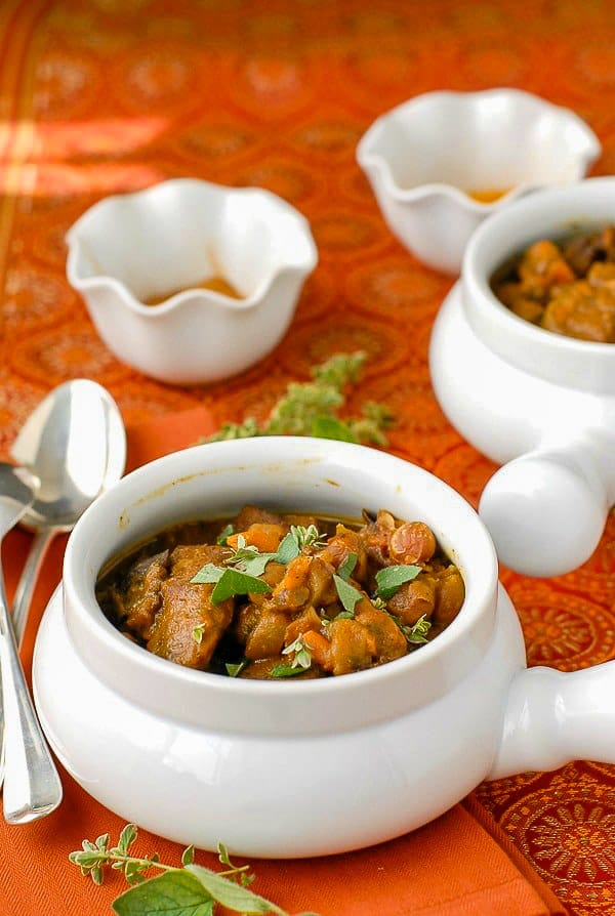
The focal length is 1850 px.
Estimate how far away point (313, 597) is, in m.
0.460
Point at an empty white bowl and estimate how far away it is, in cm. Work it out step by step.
Pixel: (175, 271)
Edge pixels: (69, 279), (313, 268)
Apparent size = sqrt((313 - 69)^2 + (279 - 268)^2) = 244 px
Actual size ≈ 8.9 cm
Distance from the camera = focal length * actual size / apparent size = 1850 * 8.9 / 244 = 67.5 cm
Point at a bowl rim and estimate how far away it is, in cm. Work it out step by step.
Pixel: (253, 692)
Edge pixels: (63, 584), (493, 615)
Apparent size = sqrt((493 - 63)^2 + (615 - 584)^2) = 431 px
Actual size ≈ 10.4 cm
Distance from the camera = focal length * actual size / apparent size = 1850 * 10.4 / 431 = 44.6 cm
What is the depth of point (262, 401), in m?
0.649
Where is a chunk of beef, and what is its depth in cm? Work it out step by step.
Pixel: (190, 611)
Edge pixels: (183, 664), (196, 546)
Apparent size = sqrt((196 - 183)^2 + (664 - 546)^2) = 119 px
Actual size ≈ 2.9 cm
Distance from the camera = focal length * actual size / apparent size = 1850 * 2.9 / 119 = 45.1 cm
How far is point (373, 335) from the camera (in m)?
0.686
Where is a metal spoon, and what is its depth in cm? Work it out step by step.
Pixel: (65, 468)
Edge pixels: (17, 642), (93, 382)
Apparent size = sqrt((93 - 17)^2 + (642 - 382)^2) = 271 px
Actual size ≈ 8.5 cm
Distance from the camera = focal length * actual size / apparent size = 1850 * 8.5 / 271 = 58.0 cm
